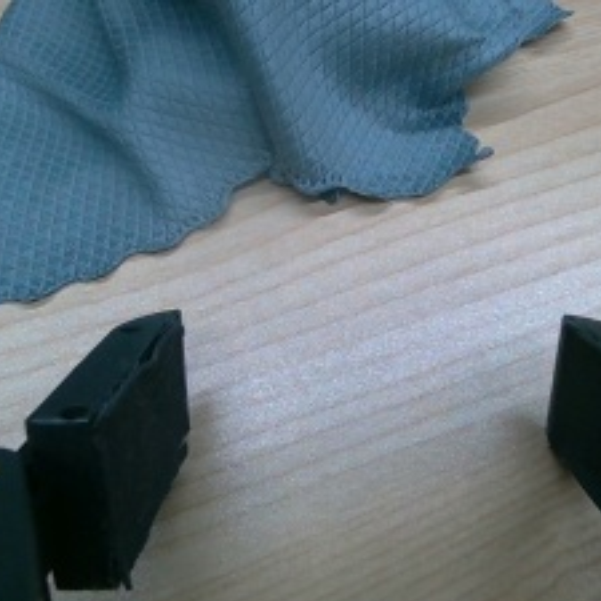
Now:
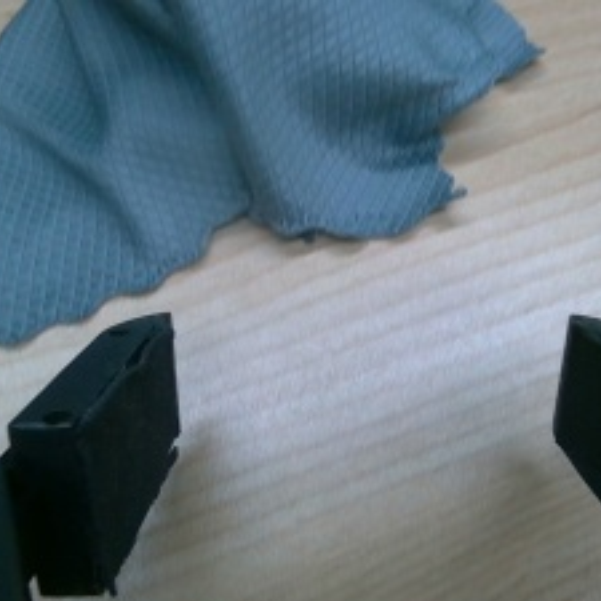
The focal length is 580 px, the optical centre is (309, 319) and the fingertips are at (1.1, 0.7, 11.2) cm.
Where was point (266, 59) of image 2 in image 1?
[290, 12]
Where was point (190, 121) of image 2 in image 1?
[212, 77]
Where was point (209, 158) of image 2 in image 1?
[231, 115]
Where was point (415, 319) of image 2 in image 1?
[440, 279]
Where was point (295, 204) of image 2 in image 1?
[317, 162]
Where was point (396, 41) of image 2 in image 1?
out of view
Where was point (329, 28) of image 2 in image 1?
out of view
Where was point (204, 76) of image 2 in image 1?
[227, 30]
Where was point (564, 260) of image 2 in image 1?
[593, 222]
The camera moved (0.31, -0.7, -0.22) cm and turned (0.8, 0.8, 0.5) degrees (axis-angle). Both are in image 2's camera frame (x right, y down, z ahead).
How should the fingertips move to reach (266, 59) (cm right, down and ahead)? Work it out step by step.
Same point in image 1: (290, 12)
Lens distortion: small
Without the rotation = (290, 12) rotated by (-0.8, -0.8, -0.5) degrees = (279, 22)
Shift in y = 22 - 59 = -37 px
Pixels from centre = 22 - 319 = -297 px
Depth = (focal length * move down - pixels from centre * move ahead) / shift = (580 * (-0.7) - (-297) * (-0.22)) / (-37) = (-406 - 65.34) / (-37) = -471.34 / (-37) = 12.7 cm
Right of the camera = (x - centre x) * depth / focal length = (266 - 309) * 12.7 / 580 = -0.9 cm
Down from the camera = (y - centre y) * depth / focal length = (59 - 319) * 12.7 / 580 = -5.7 cm
From the fingertips = (right, down, depth) - fingertips = (-0.9, -5.7, 12.7) - (1.1, 0.7, 11.2) = (-2.0, -6.4, 1.5) cm
Would the fingertips close on that exact spot? no
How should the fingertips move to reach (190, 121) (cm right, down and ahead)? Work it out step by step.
Same point in image 1: (212, 77)
Lens distortion: small
Without the rotation = (212, 77) rotated by (-0.8, -0.8, -0.5) degrees = (202, 87)
Shift in y = 87 - 121 = -34 px
Pixels from centre = 87 - 319 = -232 px
Depth = (focal length * move down - pixels from centre * move ahead) / shift = (580 * (-0.7) - (-232) * (-0.22)) / (-34) = (-406 - 51.04) / (-34) = -457.04 / (-34) = 13.4 cm
Right of the camera = (x - centre x) * depth / focal length = (190 - 309) * 13.4 / 580 = -2.7 cm
Down from the camera = (y - centre y) * depth / focal length = (121 - 319) * 13.4 / 580 = -4.6 cm
From the fingertips = (right, down, depth) - fingertips = (-2.7, -4.6, 13.4) - (1.1, 0.7, 11.2) = (-3.8, -5.3, 2.2) cm
Would the fingertips close on that exact spot? no
